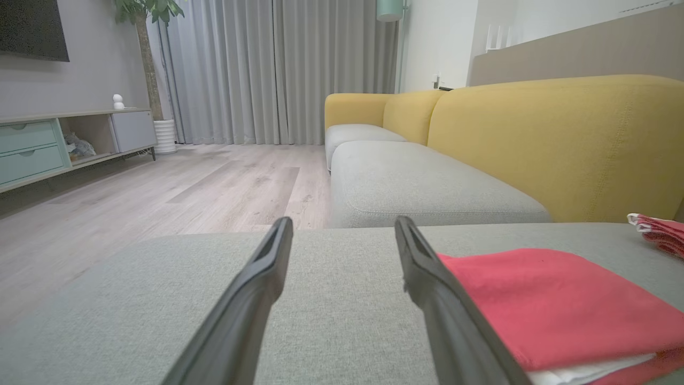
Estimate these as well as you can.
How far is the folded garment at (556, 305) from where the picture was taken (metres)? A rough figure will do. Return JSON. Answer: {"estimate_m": 0.22}
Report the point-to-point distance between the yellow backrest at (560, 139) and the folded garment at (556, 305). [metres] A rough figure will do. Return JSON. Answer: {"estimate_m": 0.69}
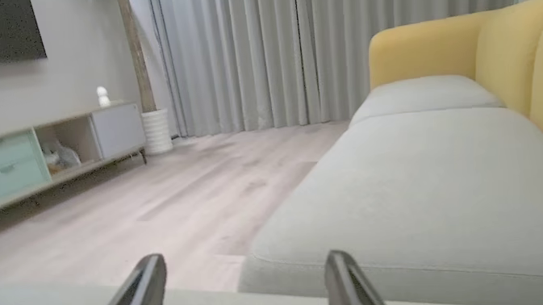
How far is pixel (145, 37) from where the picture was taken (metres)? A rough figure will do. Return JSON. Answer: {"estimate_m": 3.82}
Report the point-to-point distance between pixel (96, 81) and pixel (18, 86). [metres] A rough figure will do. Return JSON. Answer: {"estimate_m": 0.71}
